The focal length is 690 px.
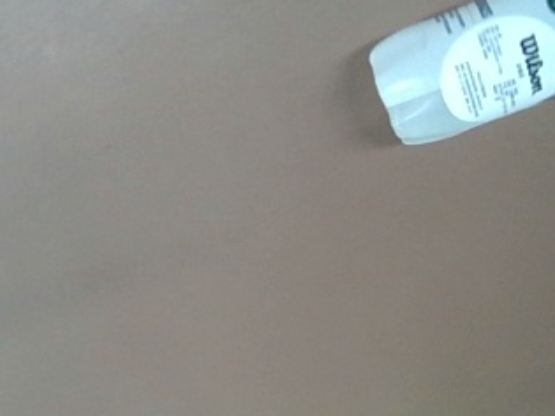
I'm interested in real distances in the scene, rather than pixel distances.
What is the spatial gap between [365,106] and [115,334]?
30.6 cm

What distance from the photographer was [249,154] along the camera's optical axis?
1.721 ft

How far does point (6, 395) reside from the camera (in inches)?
26.35

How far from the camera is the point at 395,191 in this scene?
52.2cm

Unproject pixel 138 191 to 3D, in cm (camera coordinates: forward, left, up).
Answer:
(55.0, 11.4, 1.4)

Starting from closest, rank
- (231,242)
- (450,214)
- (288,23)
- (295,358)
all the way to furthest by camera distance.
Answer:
(288,23) → (450,214) → (231,242) → (295,358)

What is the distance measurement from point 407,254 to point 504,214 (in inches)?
3.02

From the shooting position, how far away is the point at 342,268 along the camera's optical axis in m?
0.56

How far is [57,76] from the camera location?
0.52m

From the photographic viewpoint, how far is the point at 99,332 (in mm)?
616

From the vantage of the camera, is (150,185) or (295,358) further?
(295,358)

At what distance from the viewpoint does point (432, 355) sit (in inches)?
22.77

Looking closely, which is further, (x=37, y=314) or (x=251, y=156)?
(x=37, y=314)

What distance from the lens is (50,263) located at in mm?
592

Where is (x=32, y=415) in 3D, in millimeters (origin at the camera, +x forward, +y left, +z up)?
(674, 251, -212)

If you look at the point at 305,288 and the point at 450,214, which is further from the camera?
the point at 305,288

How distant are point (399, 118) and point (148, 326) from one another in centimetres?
30.5

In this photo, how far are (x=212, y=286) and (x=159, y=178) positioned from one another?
4.11 inches

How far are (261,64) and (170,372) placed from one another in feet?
0.99

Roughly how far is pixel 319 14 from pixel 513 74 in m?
0.14

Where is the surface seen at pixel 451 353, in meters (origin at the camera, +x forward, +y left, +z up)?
(0.575, -0.142, -0.119)

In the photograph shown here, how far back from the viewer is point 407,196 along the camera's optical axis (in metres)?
0.52

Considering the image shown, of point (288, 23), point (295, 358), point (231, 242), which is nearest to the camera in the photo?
point (288, 23)
